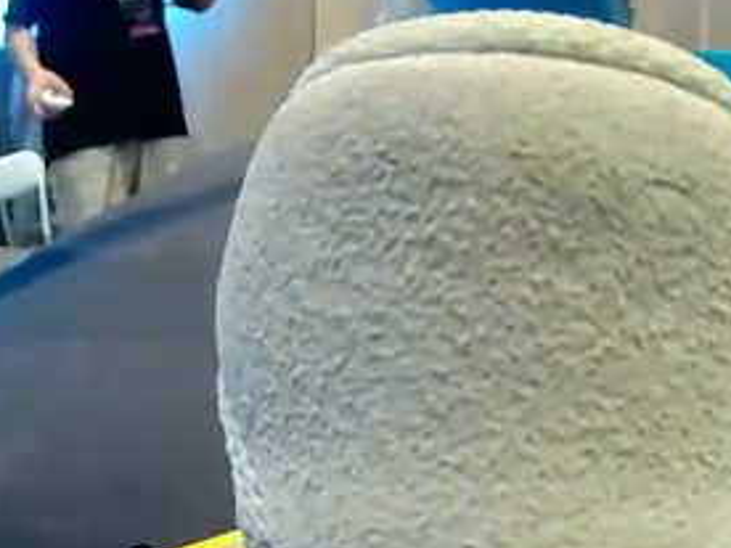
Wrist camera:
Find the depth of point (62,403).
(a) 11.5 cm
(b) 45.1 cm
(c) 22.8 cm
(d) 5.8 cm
(c) 22.8 cm
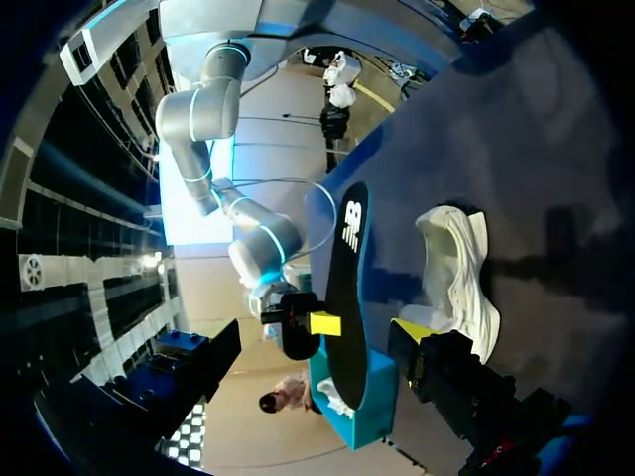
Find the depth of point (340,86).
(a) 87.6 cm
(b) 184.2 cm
(b) 184.2 cm
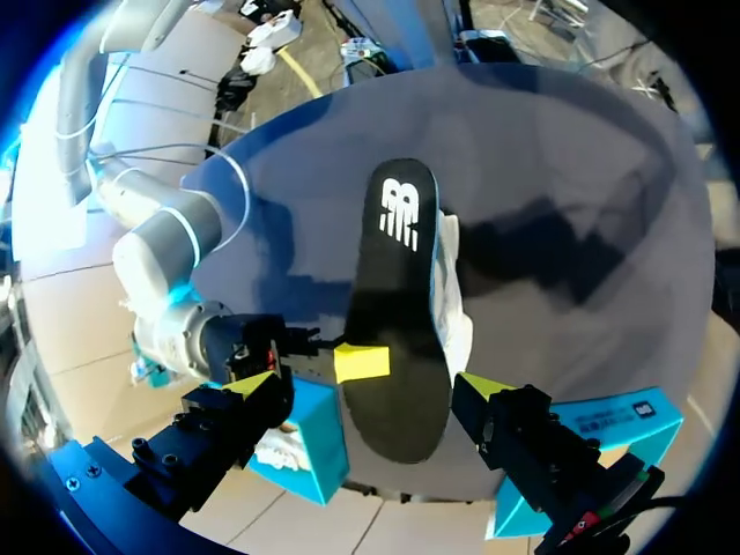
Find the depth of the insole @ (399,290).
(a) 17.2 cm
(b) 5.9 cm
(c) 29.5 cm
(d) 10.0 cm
(a) 17.2 cm
